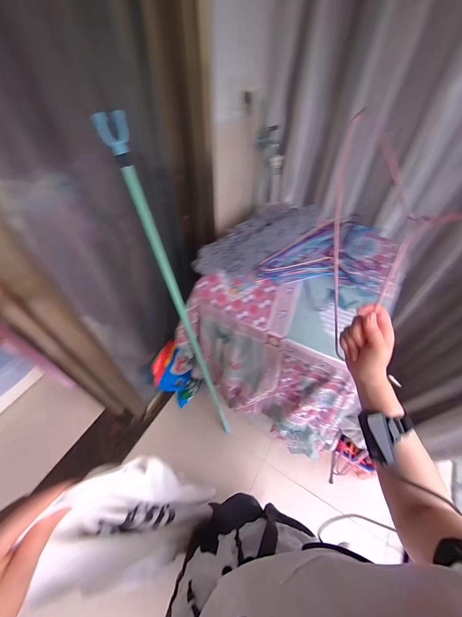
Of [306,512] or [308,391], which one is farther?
[306,512]

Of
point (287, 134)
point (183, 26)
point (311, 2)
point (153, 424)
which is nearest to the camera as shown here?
point (183, 26)

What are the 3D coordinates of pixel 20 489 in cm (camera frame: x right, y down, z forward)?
(-120.3, 103.1, 143.9)

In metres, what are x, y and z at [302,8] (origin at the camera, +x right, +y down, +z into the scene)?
(0.215, -0.901, 0.759)

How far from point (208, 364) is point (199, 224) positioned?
1.847 feet

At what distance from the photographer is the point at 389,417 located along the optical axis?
38.4 centimetres

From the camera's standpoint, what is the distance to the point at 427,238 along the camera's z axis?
100.1 cm

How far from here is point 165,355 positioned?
1.195 metres

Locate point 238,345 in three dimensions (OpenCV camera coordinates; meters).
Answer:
(0.023, 0.116, 0.799)

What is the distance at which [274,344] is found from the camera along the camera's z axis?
69.2cm

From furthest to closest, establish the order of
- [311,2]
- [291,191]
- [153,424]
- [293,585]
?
[153,424]
[291,191]
[311,2]
[293,585]

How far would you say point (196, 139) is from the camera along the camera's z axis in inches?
30.40

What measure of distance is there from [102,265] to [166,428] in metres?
0.872

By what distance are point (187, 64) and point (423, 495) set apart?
100.2 centimetres

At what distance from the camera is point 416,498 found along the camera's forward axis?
13.93 inches

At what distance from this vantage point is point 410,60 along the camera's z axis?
0.748 metres

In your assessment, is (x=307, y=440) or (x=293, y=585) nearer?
(x=293, y=585)

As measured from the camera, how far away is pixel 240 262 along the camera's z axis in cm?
75.9

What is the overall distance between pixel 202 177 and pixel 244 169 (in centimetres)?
24.8

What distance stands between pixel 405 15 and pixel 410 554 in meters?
1.249

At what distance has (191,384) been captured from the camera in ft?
4.518

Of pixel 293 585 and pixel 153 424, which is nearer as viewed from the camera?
pixel 293 585

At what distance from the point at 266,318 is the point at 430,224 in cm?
80.6
